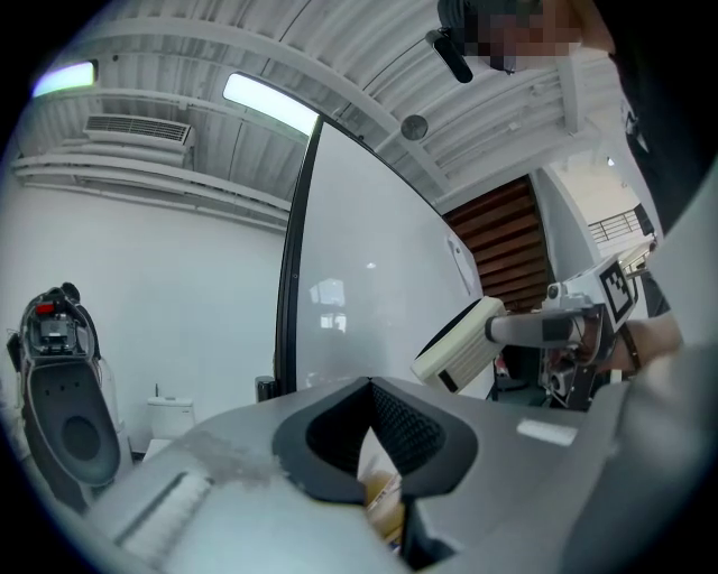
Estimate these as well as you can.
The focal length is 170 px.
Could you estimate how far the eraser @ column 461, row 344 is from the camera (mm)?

134

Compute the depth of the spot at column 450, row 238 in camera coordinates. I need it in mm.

741

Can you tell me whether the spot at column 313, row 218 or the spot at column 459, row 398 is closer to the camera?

spot at column 459, row 398

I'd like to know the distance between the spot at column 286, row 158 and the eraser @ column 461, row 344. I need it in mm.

2216

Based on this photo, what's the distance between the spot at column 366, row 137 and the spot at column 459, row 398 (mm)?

1969

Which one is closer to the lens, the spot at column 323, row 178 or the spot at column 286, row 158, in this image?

spot at column 323, row 178

